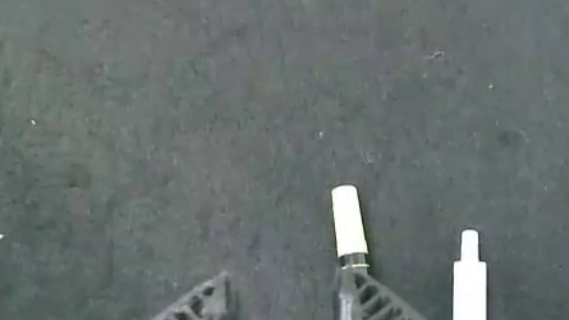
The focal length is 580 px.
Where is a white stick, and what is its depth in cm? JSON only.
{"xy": [471, 302], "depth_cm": 19.4}
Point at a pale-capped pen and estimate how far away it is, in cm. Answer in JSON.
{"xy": [345, 225], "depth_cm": 20.6}
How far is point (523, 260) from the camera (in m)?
0.207
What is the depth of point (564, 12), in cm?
23.8
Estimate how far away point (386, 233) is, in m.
0.211
